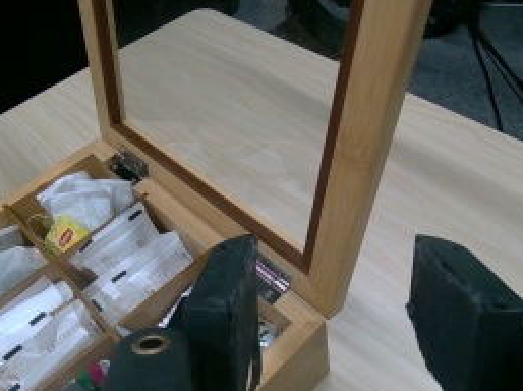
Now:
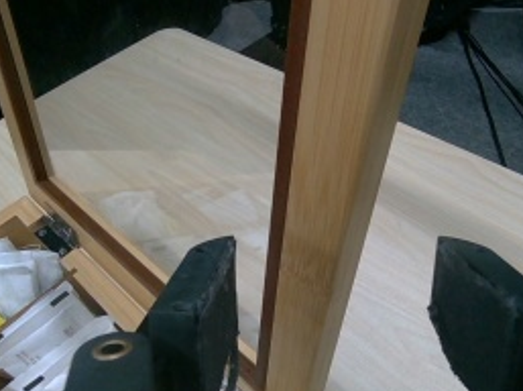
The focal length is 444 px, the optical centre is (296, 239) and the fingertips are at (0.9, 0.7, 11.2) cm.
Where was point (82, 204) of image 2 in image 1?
[153, 141]
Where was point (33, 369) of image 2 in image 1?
[113, 270]
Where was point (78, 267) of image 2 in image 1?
[149, 192]
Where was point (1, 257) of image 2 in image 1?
[83, 184]
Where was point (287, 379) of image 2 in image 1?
[330, 252]
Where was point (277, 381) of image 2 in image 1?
[320, 258]
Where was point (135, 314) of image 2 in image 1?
[199, 225]
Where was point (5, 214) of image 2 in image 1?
[82, 153]
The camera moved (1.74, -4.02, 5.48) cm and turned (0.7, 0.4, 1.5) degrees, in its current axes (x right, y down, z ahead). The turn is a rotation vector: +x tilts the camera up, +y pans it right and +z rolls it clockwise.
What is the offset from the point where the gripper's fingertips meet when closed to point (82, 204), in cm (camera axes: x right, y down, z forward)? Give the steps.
Same point in image 1: (153, 141)
Lens distortion: small
With the camera's turn undone = (153, 141) rotated by (-0.7, -0.4, -1.5) degrees = (147, 150)
Disparity in x = 147 - 82 = 65 px
Pixels from centre = 147 - 296 = -149 px
Depth = (focal length * move right - pixels from centre * move ahead) / disparity = (444 * 1.74 - (-149) * 5.48) / 65 = (772.56 - (-816.52)) / 65 = 1589.08 / 65 = 24.4 cm
Right of the camera = (x - centre x) * depth / focal length = (82 - 296) * 24.4 / 444 = -11.8 cm
Down from the camera = (y - centre y) * depth / focal length = (204 - 239) * 24.4 / 444 = -1.9 cm
Offset = (right, down, depth) - fingertips = (-11.8, -1.9, 24.4) - (0.9, 0.7, 11.2) = (-12.7, -2.6, 13.2) cm
Between the fingers? no
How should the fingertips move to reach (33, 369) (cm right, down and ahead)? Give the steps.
Same point in image 1: (113, 270)
Lens distortion: small
With the camera's turn undone = (113, 270) rotated by (-0.7, -0.4, -1.5) degrees = (110, 280)
Disparity in y = 280 - 369 = -89 px
Pixels from centre = 280 - 239 = 41 px
Depth = (focal length * move down - pixels from centre * move ahead) / disparity = (444 * (-4.02) - 41 * 5.48) / (-89) = (-1784.88 - 224.68) / (-89) = -2009.56 / (-89) = 22.6 cm
Right of the camera = (x - centre x) * depth / focal length = (33 - 296) * 22.6 / 444 = -13.4 cm
Down from the camera = (y - centre y) * depth / focal length = (369 - 239) * 22.6 / 444 = 6.6 cm
Offset = (right, down, depth) - fingertips = (-13.4, 6.6, 22.6) - (0.9, 0.7, 11.2) = (-14.3, 5.9, 11.4) cm
Between the fingers? no
